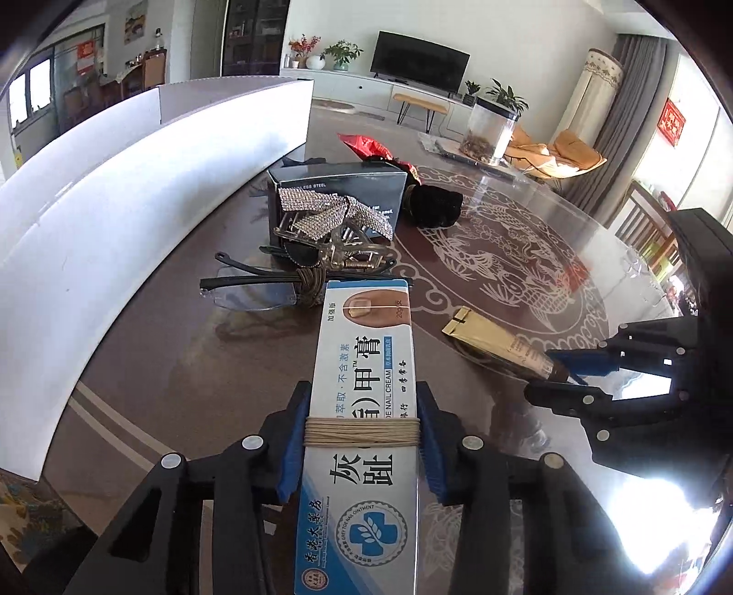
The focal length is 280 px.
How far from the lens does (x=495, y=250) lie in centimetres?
26.5

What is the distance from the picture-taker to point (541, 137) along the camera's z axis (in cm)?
197.6

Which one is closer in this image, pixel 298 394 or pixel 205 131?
pixel 298 394

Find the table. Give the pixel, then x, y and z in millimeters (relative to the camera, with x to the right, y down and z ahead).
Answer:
[161, 366], at (-117, 29, 136)

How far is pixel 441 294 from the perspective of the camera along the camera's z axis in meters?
0.21

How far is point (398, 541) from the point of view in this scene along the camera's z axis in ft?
0.23

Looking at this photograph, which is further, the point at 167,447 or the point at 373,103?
the point at 373,103

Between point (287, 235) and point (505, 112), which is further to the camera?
point (505, 112)

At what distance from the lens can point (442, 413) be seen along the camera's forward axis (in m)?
0.10

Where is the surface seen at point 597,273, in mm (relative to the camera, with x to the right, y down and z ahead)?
(365, -68, 314)

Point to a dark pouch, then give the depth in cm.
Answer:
[435, 208], 23.3 cm

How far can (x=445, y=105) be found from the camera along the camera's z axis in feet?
6.61

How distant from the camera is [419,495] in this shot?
0.409 ft

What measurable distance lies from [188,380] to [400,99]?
8.812 feet

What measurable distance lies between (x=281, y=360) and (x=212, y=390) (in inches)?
1.72

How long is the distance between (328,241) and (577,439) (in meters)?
0.23

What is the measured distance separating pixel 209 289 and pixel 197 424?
0.240ft

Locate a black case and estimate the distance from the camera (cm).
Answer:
(339, 183), 17.3 cm

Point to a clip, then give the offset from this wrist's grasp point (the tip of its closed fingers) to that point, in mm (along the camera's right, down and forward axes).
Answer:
(335, 224), offset (-14, -89, 27)

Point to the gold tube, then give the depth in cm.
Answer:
(495, 339), 17.4 cm

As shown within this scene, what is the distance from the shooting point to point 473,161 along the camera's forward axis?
41.6 centimetres

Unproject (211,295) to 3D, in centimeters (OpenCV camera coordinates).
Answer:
(-9.9, -1.5, 17.2)
